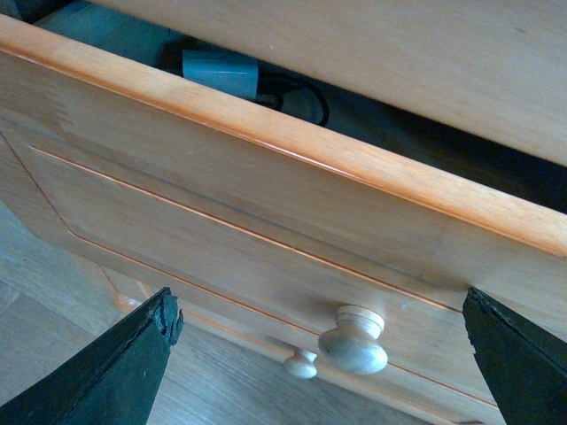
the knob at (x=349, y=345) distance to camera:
114 mm
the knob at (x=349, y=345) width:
20 mm
